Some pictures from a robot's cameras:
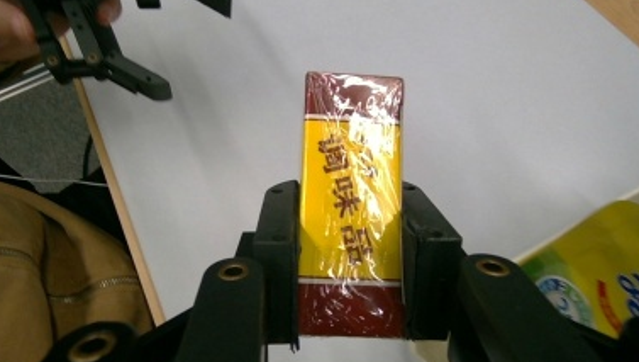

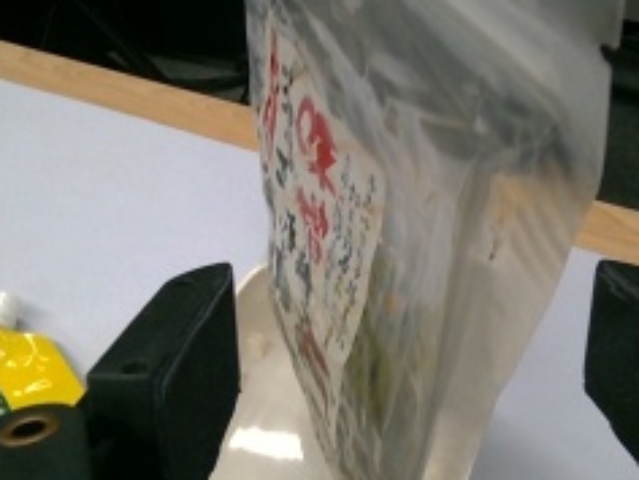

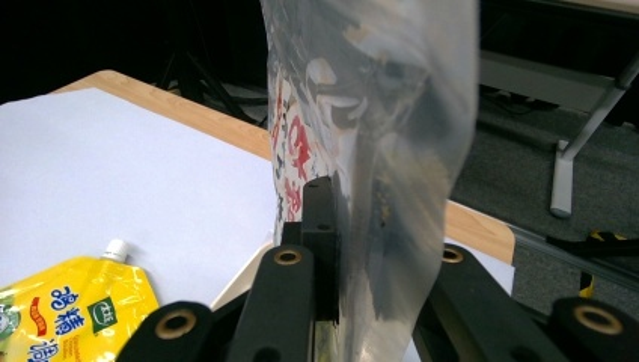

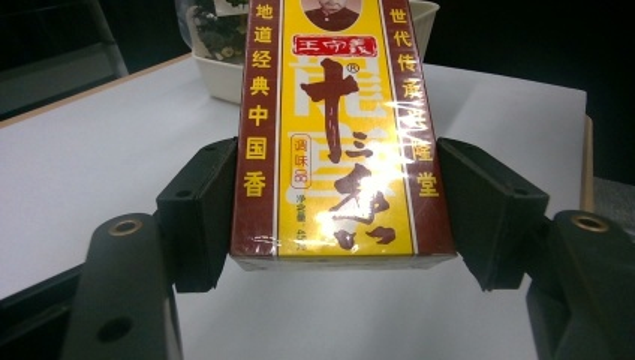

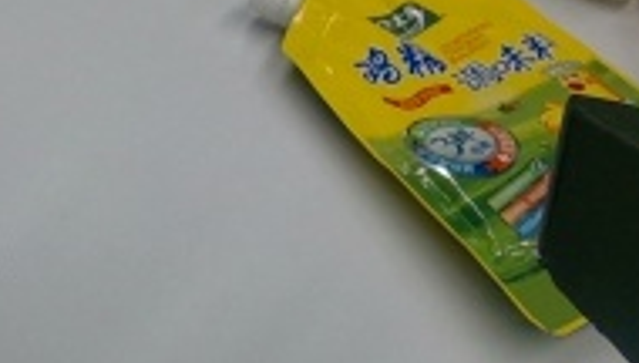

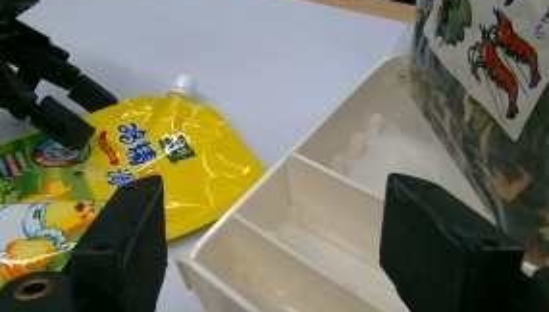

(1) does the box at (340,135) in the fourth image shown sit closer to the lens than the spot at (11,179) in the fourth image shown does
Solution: yes
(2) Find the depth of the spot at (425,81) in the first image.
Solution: Close to 368 mm.
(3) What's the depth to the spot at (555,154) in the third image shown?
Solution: It's 1557 mm away.
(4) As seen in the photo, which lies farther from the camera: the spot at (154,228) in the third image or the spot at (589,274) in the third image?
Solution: Probably the spot at (589,274) in the third image.
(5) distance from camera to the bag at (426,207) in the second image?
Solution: Its depth is about 115 mm.
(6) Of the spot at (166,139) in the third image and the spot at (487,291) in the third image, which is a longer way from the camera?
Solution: I think the spot at (166,139) in the third image.
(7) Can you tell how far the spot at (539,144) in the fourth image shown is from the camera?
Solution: Roughly 287 mm from the viewpoint.
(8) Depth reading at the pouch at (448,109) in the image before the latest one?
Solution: Roughly 312 mm.
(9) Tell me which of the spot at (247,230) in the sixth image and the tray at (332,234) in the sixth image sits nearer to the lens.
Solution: The spot at (247,230) in the sixth image, by the look of it.
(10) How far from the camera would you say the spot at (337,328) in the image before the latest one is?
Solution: 239 mm.
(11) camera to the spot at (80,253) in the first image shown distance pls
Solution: That's 336 mm.
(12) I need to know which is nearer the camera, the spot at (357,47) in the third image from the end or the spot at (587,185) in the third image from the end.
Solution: The spot at (357,47) in the third image from the end is in front.
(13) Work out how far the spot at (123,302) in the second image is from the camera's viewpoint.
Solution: Roughly 381 mm.
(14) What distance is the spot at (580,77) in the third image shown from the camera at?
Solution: Around 1313 mm.
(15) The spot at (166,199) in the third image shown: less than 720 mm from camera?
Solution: yes
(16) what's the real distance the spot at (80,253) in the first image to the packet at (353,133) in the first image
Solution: The distance is about 344 mm.
